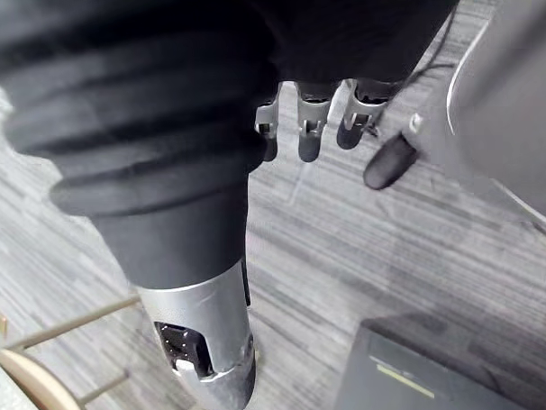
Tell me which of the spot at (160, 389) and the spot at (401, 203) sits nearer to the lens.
The spot at (401, 203).
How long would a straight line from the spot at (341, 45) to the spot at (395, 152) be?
About 21.3 inches.
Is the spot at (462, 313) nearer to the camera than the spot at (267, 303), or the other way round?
The spot at (462, 313).
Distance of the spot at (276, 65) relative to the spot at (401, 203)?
About 23.6 inches.
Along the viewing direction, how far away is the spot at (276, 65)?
About 2.7 inches.
